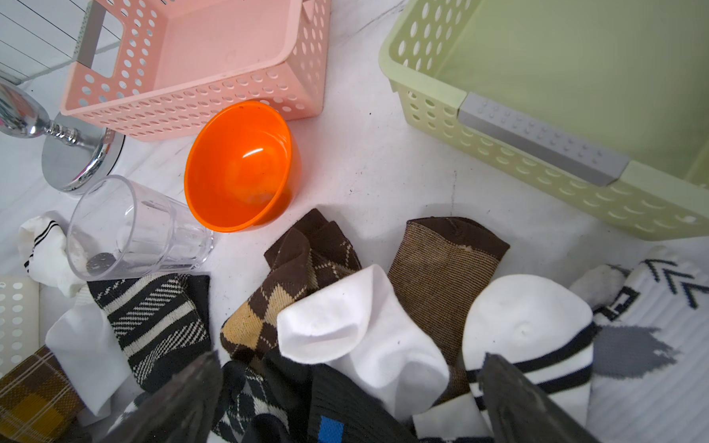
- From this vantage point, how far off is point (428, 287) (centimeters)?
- 20.2 cm
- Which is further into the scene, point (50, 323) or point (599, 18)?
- point (50, 323)
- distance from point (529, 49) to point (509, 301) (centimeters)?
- 19.6 cm
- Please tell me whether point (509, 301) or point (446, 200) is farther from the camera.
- point (446, 200)
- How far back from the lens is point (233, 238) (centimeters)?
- 28.6 cm
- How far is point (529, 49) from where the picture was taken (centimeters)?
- 22.3 cm
